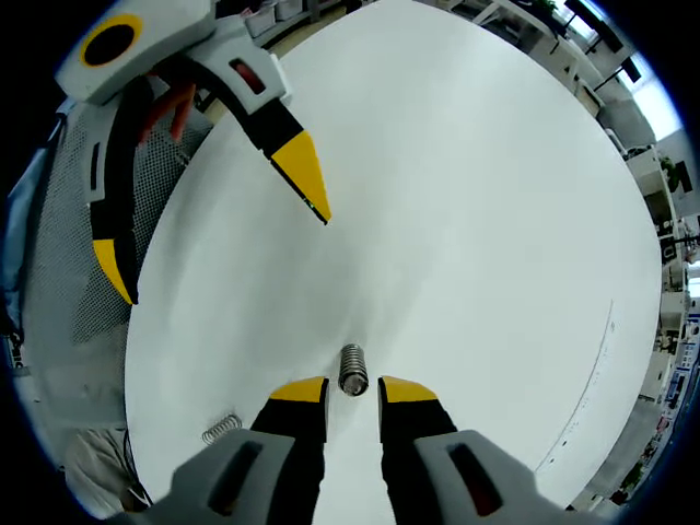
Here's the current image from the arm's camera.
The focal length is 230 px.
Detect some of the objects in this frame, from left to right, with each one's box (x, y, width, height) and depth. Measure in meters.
- metal spring: [201, 412, 41, 32]; 0.152 m
- metal spring: [338, 343, 31, 54]; 0.109 m

